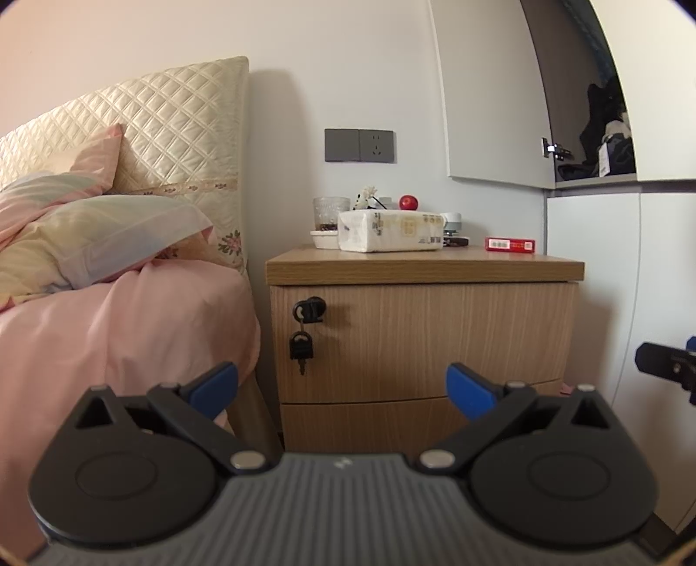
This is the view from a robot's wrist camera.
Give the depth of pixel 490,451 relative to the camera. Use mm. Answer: about 59 mm
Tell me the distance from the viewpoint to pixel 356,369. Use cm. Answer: about 35.8 cm
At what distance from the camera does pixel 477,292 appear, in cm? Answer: about 34.7 cm
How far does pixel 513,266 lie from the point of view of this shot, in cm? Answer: about 33.5 cm
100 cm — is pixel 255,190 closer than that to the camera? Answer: yep
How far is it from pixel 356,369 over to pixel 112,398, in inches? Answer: about 11.8 in
